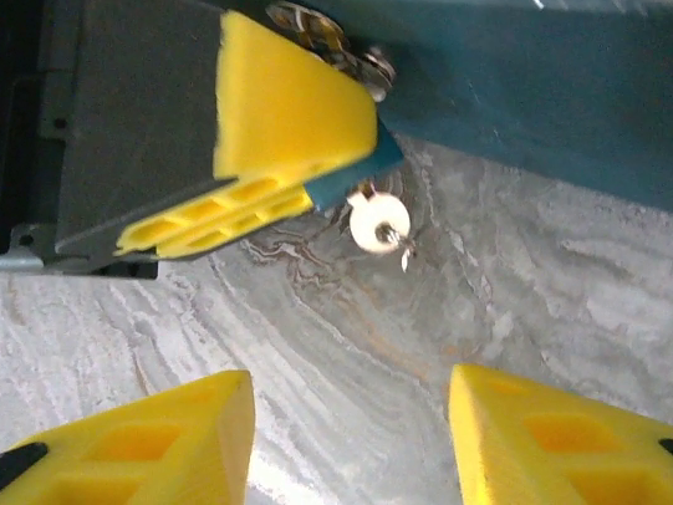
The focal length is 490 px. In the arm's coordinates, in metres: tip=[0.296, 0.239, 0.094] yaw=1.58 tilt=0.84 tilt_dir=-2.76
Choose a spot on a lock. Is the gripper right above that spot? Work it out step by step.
Lock: at (326, 36)
Going straight down, the gripper lands at: (439, 381)
Error right in the picture ≈ -0.001 m
Error up in the picture ≈ 0.076 m
Picture right, in the arm's axes = (cos(yaw), sin(yaw)) = (cos(1.58), sin(1.58)) = (-0.009, 1.000)
Picture up, in the arm's axes = (-sin(yaw), cos(yaw)) = (-1.000, -0.009)
Move = error right × picture right + error up × picture up = -0.001 × (-0.009, 1.000) + 0.076 × (-1.000, -0.009) = (-0.076, -0.002) m
Goal = tip + move = (0.296, 0.239) + (-0.076, -0.002) = (0.220, 0.237) m
Distance to move = √((-0.076)² + (-0.002)²) = 0.076 m
Lined up (within 0.02 m)? 0.076 ≥ 0.02, so no
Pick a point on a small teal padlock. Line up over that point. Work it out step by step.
Small teal padlock: at (355, 172)
Going straight down, the gripper lands at: (439, 381)
Error right in the picture ≈ -0.001 m
Error up in the picture ≈ 0.048 m
Picture right, in the arm's axes = (cos(yaw), sin(yaw)) = (cos(1.58), sin(1.58)) = (-0.009, 1.000)
Picture up, in the arm's axes = (-sin(yaw), cos(yaw)) = (-1.000, -0.009)
Move = error right × picture right + error up × picture up = -0.001 × (-0.009, 1.000) + 0.048 × (-1.000, -0.009) = (-0.048, -0.001) m
Goal = tip + move = (0.296, 0.239) + (-0.048, -0.001) = (0.248, 0.238) m
Distance to move = √((-0.048)² + (-0.001)²) = 0.048 m
Lined up already (within 0.02 m)? 0.048 ≥ 0.02, so no
